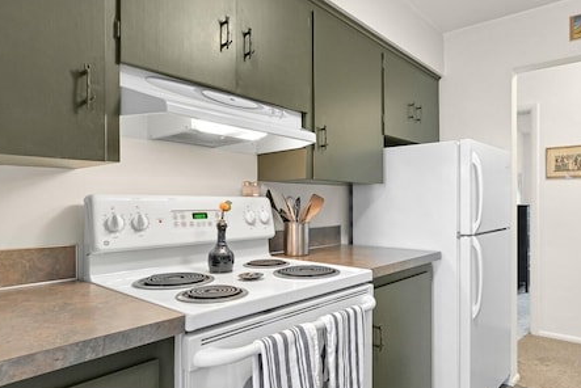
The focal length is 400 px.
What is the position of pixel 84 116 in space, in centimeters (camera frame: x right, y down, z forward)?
(-57, -22, 121)

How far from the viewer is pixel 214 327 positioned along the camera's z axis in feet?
3.35

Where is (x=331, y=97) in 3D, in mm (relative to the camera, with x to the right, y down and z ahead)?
(208, -473, 1991)

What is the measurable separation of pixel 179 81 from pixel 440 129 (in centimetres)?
207

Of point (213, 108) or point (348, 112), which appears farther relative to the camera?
point (348, 112)

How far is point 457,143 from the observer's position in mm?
1981

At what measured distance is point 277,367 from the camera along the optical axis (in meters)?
1.10

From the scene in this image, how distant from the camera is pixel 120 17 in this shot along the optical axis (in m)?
1.28

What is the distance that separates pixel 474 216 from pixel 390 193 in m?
0.49

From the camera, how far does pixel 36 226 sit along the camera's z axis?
140cm

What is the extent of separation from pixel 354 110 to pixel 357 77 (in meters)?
0.18

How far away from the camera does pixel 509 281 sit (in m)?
2.47

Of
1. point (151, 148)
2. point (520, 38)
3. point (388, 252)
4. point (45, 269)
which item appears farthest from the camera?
point (520, 38)

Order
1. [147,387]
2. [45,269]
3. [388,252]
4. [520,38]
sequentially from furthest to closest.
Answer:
[520,38], [388,252], [45,269], [147,387]

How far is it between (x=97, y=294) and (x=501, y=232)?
2.14 metres

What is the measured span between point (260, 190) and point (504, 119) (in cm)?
170

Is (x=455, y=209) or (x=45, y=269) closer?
(x=45, y=269)

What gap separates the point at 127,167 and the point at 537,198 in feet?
11.2

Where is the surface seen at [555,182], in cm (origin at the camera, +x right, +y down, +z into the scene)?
(236, -10, 335)

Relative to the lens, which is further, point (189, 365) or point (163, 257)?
point (163, 257)

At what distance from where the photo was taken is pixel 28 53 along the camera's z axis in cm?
110

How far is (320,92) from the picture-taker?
1935 millimetres

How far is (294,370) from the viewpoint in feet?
3.73
